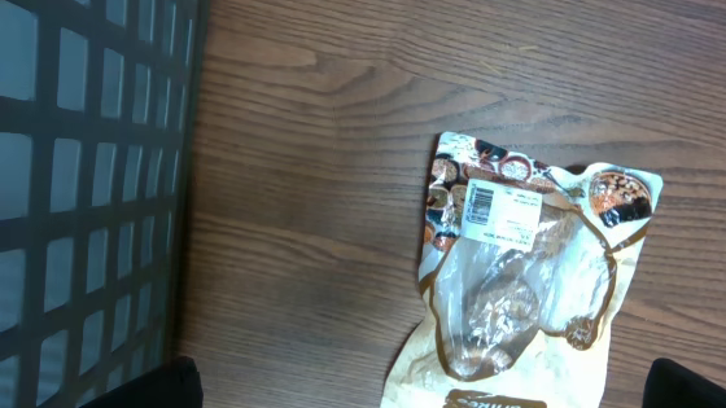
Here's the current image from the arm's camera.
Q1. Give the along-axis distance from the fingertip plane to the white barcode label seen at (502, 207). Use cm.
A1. Approximately 19.1 cm.

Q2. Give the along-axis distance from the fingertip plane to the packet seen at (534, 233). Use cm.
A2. Approximately 18.4 cm.

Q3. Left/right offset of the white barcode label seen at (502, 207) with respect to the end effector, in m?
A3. Approximately 0.057 m right.

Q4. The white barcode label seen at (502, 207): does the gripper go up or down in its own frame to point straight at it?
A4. Shift down.

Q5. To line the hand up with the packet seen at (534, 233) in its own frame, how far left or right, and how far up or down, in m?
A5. It's 0.079 m right and 0.052 m down in the gripper's frame.

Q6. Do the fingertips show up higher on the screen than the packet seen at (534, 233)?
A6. No.

